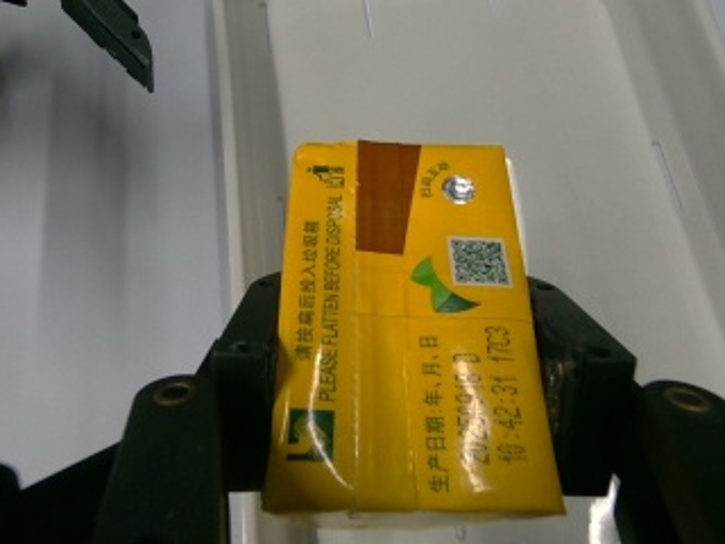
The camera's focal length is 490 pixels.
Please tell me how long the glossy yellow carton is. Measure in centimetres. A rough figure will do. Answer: 6
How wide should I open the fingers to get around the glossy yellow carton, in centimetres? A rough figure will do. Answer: 4
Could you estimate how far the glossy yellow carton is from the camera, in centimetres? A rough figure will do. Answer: 7
